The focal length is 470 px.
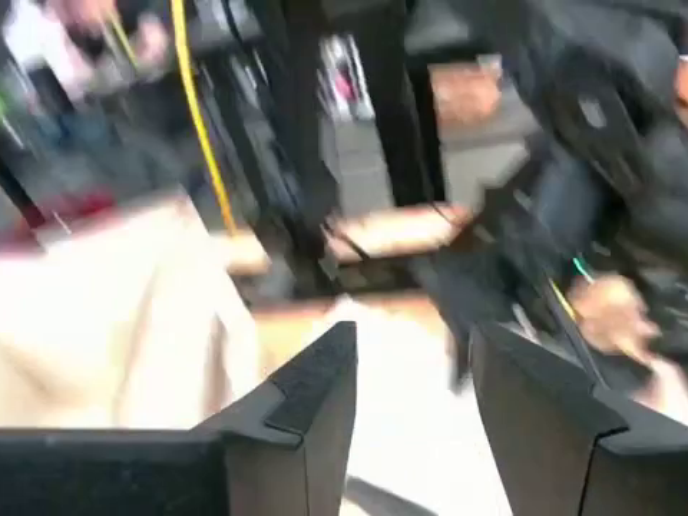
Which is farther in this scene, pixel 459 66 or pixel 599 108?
pixel 459 66

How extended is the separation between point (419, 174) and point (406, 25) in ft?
0.878

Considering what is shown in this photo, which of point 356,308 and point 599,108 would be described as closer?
point 599,108

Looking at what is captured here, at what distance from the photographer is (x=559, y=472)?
0.064m

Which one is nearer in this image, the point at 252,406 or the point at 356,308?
the point at 252,406

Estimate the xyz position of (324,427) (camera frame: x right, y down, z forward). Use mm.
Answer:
(-3, 25, 68)

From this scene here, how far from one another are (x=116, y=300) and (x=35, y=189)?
2922 millimetres

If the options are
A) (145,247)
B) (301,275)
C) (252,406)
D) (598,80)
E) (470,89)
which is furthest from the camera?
(470,89)

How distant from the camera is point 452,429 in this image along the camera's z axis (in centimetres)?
39.7

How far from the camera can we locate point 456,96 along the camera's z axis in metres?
2.143

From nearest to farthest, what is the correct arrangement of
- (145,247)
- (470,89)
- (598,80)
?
(598,80) → (145,247) → (470,89)

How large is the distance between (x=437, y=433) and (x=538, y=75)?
0.292 metres

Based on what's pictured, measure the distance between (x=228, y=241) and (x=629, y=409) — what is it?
727mm

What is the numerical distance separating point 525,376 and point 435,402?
1.208 ft

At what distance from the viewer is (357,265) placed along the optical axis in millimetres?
604

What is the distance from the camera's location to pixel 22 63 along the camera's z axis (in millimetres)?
2516

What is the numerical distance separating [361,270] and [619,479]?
0.547 meters

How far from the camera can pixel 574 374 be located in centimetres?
7.4

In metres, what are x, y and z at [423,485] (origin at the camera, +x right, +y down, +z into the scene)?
(0.064, 0.184, 0.370)

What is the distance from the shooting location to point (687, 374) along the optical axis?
0.390 m

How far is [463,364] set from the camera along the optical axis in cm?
36.5

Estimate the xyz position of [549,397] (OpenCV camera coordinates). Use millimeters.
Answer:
(30, 20, 66)

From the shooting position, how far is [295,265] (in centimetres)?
56.7
